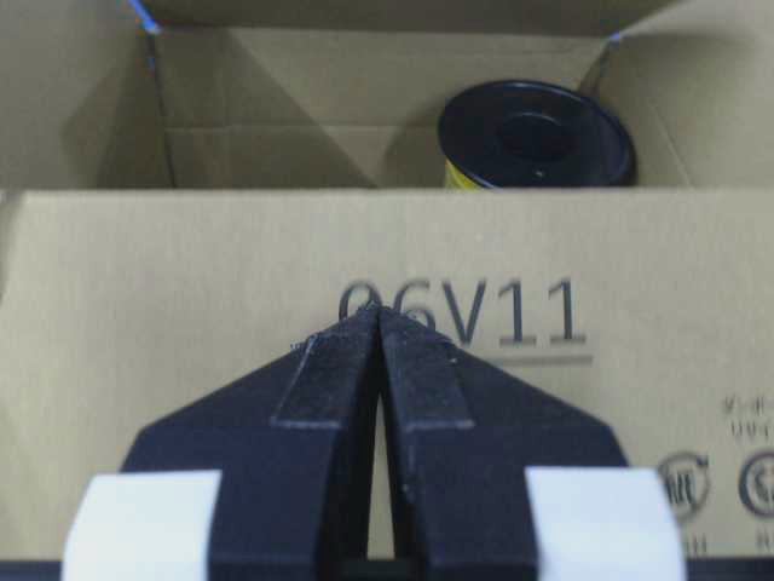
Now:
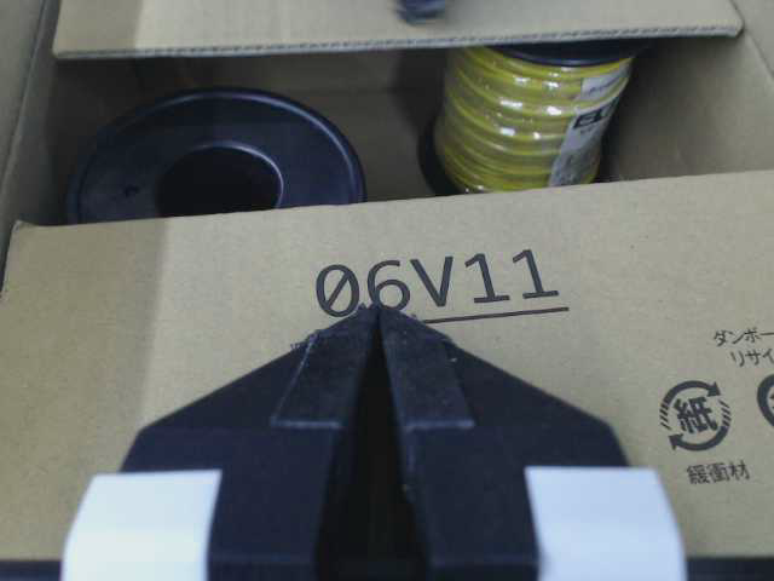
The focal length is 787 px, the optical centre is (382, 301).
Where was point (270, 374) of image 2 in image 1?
on the gripper
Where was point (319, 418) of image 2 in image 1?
on the gripper
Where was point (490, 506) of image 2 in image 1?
on the gripper
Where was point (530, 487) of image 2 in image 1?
on the gripper
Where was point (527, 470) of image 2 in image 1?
on the gripper
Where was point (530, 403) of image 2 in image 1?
on the gripper
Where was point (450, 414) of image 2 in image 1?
on the gripper
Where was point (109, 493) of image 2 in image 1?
on the gripper
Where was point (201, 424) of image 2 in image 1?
on the gripper
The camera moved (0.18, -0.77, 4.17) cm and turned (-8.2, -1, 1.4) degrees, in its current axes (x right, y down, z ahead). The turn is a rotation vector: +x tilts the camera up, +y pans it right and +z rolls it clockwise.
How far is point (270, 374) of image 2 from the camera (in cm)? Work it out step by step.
Same point in image 1: it moves with the camera, so can't triangulate
Depth ~ 11.9 cm
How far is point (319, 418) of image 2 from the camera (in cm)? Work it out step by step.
Same point in image 1: it moves with the camera, so can't triangulate
Depth ~ 10.1 cm
